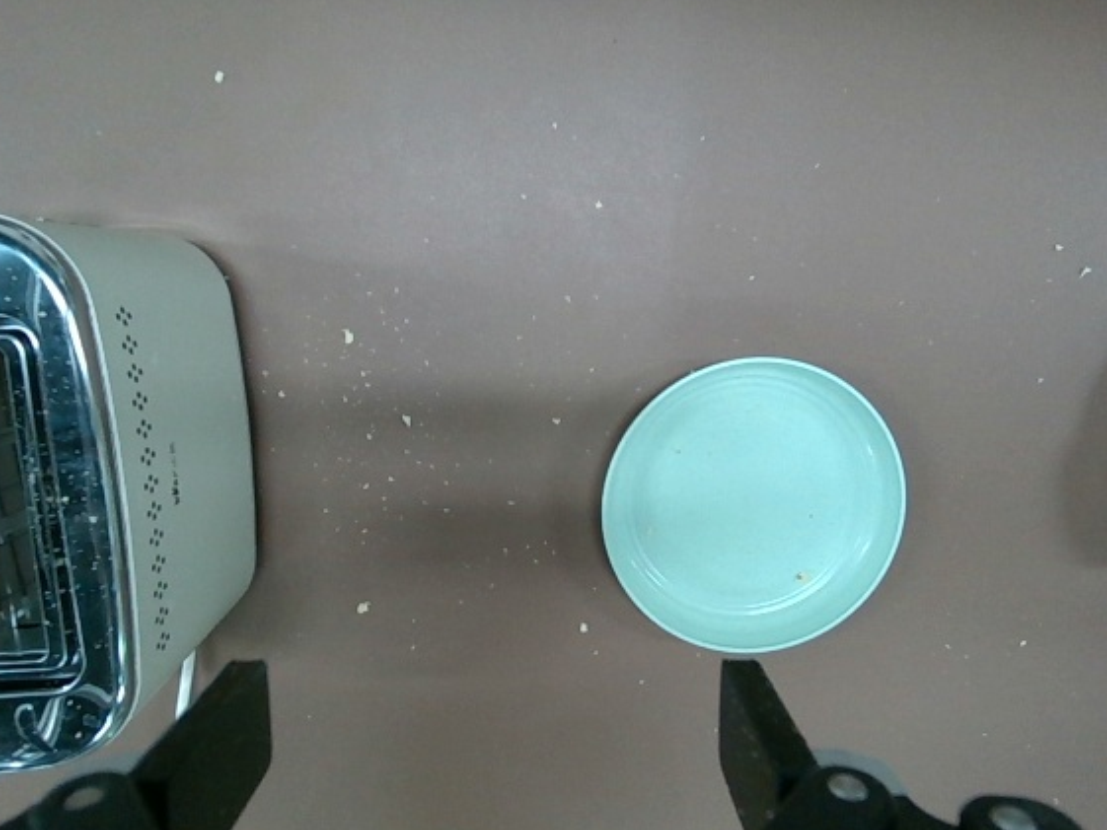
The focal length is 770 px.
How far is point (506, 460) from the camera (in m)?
0.51
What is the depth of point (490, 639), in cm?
52.7
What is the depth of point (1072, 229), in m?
0.50
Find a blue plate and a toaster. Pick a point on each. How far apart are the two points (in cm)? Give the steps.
Blue plate: at (756, 505), depth: about 51.2 cm
Toaster: at (79, 466), depth: about 31.7 cm
Offset across the image: about 34.0 cm
Depth offset = 51.2 - 31.7 = 19.5 cm
Total distance = sqrt(offset across the image^2 + depth offset^2) = sqrt(34.0^2 + 19.5^2) = 39.2 cm
